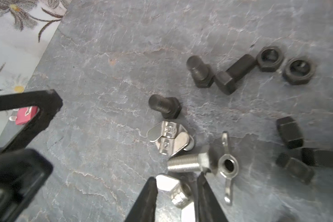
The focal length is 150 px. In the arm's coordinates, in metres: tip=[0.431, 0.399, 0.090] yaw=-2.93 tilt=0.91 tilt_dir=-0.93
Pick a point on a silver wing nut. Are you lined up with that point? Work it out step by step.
Silver wing nut: pixel (179, 194)
Spot straight below the gripper: (207, 173)
Offset right in the image ≈ -0.024 m
Offset up in the image ≈ -0.017 m
Image right, in the arm's axes = (cos(yaw), sin(yaw)) = (cos(-2.93), sin(-2.93)) = (-0.978, -0.210)
Image up, in the arm's axes = (-sin(yaw), cos(yaw)) = (0.210, -0.978)
Move = offset right · image right + offset up · image up = -0.024 · (-0.978, -0.210) + (-0.017) · (0.210, -0.978) = (0.020, 0.022) m
New position = tip + move = (0.431, 0.399) + (0.020, 0.022) = (0.451, 0.421) m
Distance to move = √(0.020² + 0.022²) = 0.030 m
Lined up (within 0.02 m)? 0.030 ≥ 0.02, so no
